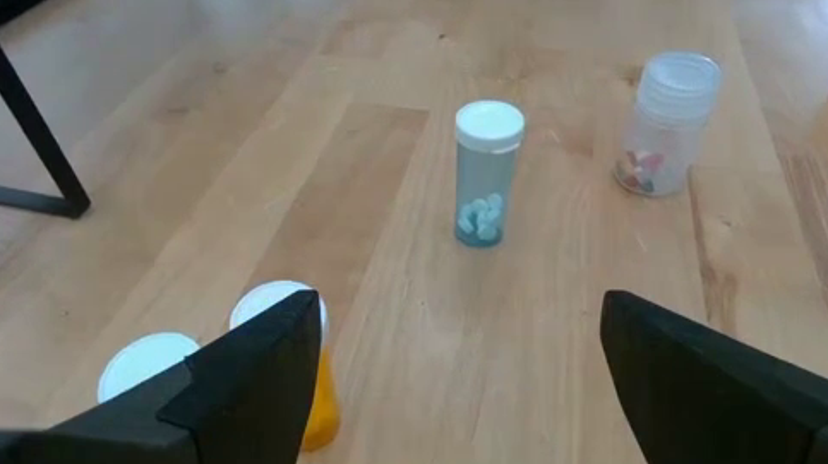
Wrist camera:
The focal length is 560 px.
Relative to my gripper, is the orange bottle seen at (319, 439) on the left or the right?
Left
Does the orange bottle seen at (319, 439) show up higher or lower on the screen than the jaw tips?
Lower
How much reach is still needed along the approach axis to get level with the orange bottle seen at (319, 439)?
About 2.0 inches
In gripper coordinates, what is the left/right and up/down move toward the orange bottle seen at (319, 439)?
1.5 inches to the left, 2.9 inches down
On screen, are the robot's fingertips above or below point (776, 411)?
Above
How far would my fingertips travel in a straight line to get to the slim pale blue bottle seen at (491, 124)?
About 4.7 inches
